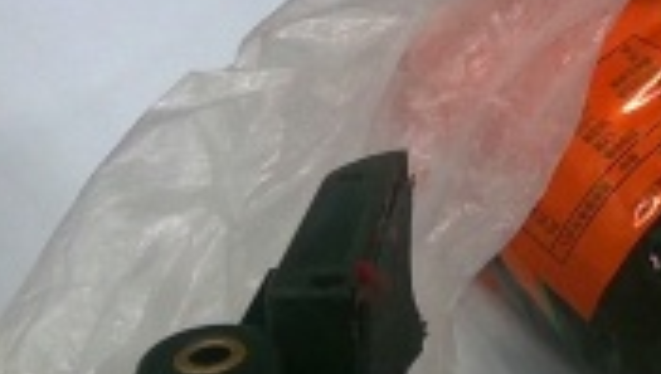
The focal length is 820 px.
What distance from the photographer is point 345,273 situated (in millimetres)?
79

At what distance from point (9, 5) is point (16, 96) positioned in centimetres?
4.9

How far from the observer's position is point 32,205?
0.261 m

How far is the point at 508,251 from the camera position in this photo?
0.178m

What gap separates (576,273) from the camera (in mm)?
161

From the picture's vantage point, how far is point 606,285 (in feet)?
0.509

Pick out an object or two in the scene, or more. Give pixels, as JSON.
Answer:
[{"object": "plastic bag", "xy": [508, 85]}]

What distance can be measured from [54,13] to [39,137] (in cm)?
6.0

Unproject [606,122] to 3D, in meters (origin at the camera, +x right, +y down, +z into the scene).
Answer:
(0.057, -0.013, 0.164)

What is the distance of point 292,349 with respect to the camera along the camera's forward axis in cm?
7.7

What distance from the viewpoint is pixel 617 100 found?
16.6 centimetres

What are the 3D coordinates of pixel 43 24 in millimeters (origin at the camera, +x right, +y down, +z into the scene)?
(-99, -57, 312)

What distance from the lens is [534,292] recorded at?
174 mm
